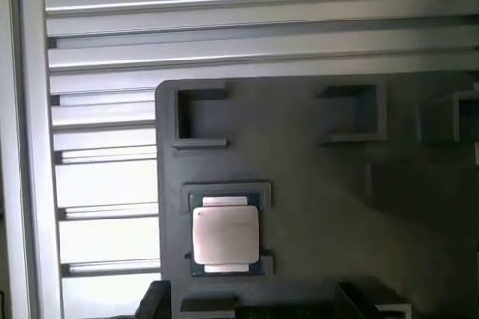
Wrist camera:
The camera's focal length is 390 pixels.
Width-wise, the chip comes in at 4.1 cm.
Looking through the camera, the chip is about 24.0 cm away.
